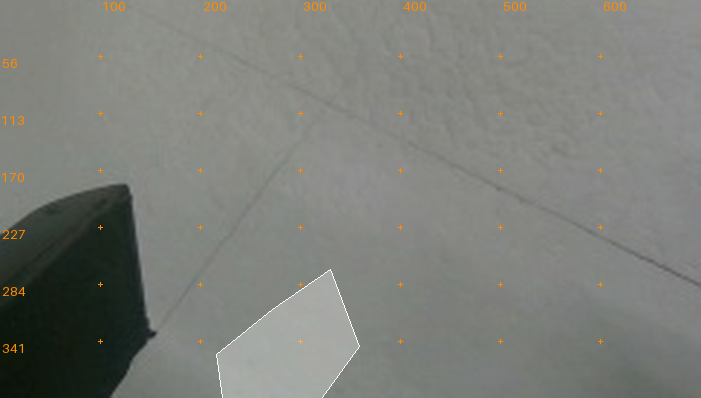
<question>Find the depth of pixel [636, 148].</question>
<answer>roughly 14.7 centimetres</answer>
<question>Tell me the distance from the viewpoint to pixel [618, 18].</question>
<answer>roughly 16.2 centimetres</answer>
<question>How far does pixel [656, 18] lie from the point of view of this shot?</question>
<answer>roughly 16.0 centimetres</answer>
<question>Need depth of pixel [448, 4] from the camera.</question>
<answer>roughly 17.3 centimetres</answer>
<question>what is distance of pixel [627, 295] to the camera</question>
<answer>roughly 13.4 centimetres</answer>
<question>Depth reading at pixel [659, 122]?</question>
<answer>roughly 14.8 centimetres</answer>
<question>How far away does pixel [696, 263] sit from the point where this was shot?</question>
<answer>roughly 13.4 centimetres</answer>
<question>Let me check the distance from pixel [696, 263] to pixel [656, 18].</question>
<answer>roughly 6.8 centimetres</answer>
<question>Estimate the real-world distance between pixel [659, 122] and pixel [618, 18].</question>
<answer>roughly 3.3 centimetres</answer>
